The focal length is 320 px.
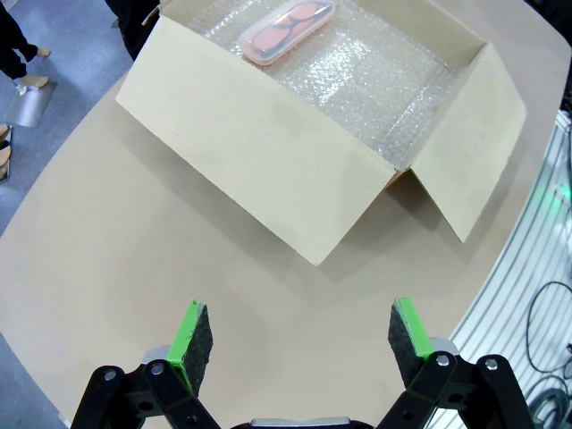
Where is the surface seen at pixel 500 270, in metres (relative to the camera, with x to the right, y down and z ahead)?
(0.400, 0.095, 0.505)

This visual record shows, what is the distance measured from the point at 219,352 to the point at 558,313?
0.685 metres

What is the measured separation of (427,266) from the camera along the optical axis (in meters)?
0.379

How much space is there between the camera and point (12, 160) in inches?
47.85

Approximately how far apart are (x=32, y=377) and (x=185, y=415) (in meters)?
0.485

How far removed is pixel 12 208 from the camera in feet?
3.861

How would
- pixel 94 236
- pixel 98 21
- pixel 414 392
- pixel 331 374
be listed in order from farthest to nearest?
pixel 98 21 > pixel 94 236 > pixel 331 374 > pixel 414 392

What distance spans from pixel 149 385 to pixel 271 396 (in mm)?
313

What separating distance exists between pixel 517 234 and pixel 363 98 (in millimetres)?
411

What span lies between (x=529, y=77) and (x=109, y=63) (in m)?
1.674

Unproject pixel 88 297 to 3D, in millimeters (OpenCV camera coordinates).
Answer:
(-264, 104, 368)

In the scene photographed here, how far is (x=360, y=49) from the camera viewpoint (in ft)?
1.378

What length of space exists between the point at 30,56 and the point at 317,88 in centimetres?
179.8

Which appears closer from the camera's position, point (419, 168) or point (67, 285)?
point (419, 168)

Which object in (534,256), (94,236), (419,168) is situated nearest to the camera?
(419,168)

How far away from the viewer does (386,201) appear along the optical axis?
394mm

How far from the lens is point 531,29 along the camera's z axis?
0.466 m

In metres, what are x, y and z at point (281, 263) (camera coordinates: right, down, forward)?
(-0.005, 0.052, 0.380)

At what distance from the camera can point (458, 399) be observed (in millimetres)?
85

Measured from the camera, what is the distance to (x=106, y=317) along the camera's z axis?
364 millimetres

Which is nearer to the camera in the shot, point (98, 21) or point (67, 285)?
point (67, 285)

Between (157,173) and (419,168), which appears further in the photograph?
(157,173)

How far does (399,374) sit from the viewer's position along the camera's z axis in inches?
13.96
